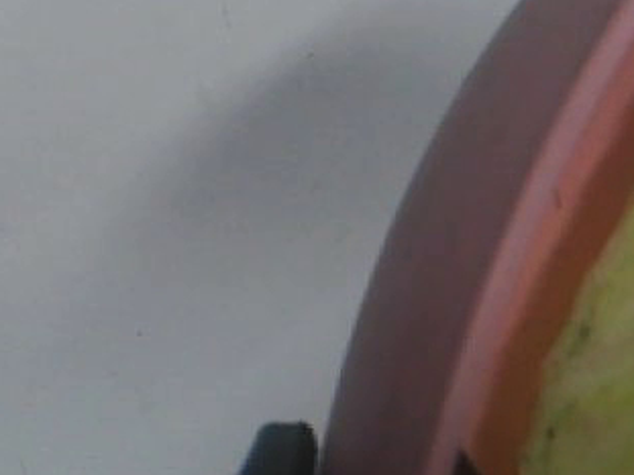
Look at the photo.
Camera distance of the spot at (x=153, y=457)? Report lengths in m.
Roughly 0.326 m.
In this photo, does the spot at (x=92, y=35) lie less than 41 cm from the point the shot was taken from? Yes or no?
Yes.
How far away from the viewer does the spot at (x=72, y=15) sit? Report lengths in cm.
Roughly 28.3 cm.
